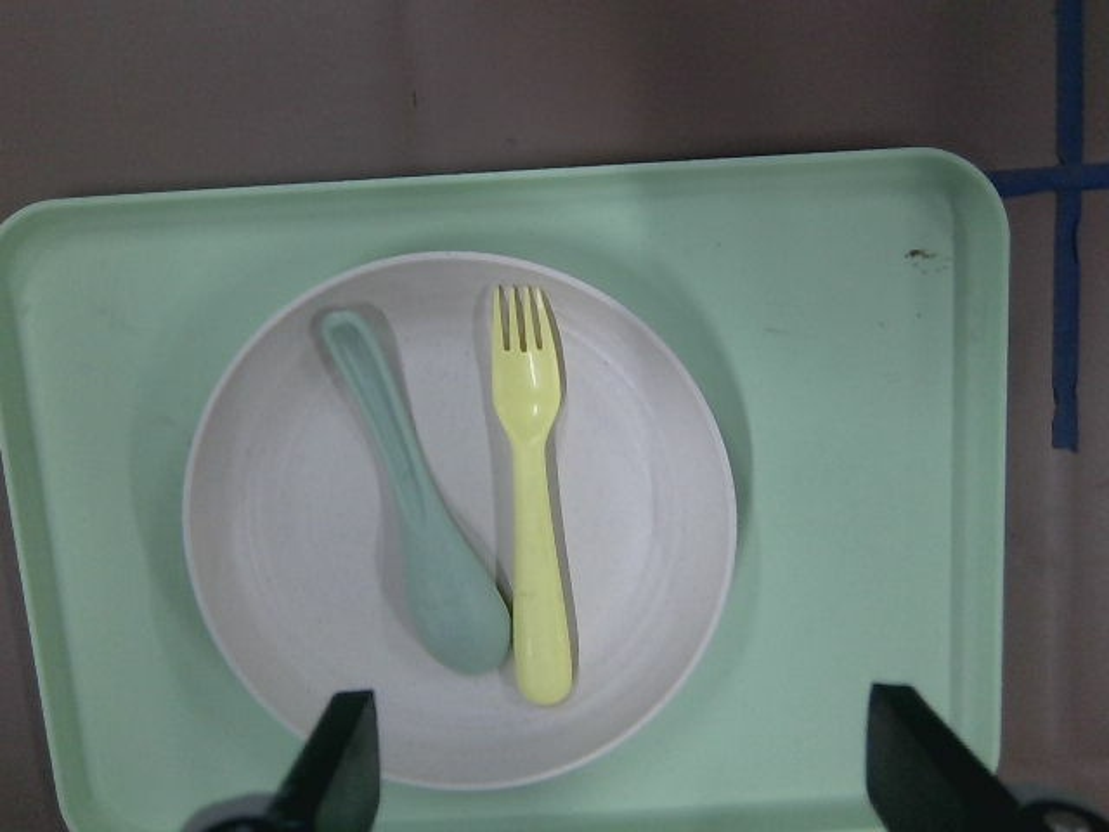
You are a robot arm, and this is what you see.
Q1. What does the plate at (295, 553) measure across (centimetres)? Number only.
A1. 20.2

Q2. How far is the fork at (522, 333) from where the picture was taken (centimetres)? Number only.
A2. 29.8

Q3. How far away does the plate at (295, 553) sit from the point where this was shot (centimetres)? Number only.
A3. 31.7

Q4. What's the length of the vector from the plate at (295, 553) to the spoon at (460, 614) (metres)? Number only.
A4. 0.069

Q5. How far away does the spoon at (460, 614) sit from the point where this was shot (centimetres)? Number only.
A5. 31.6

